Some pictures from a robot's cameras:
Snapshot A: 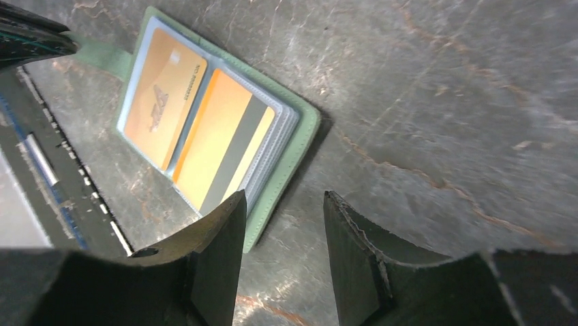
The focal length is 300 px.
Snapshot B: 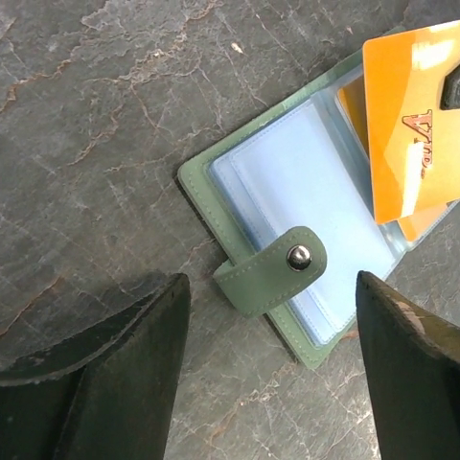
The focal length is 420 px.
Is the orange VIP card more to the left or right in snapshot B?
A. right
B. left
A

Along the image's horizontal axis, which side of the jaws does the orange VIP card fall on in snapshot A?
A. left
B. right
A

